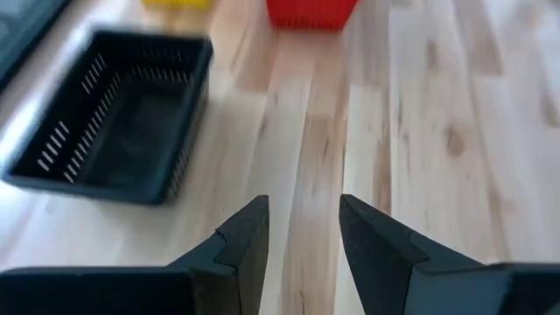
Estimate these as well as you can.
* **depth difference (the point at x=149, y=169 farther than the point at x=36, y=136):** 1.8 inches
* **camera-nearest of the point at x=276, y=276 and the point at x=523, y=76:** the point at x=276, y=276
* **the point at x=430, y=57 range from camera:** 13.1 inches
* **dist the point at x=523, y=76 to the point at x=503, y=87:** 1.3 inches
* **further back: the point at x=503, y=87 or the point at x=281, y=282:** the point at x=503, y=87
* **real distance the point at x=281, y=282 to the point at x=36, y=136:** 8.7 inches
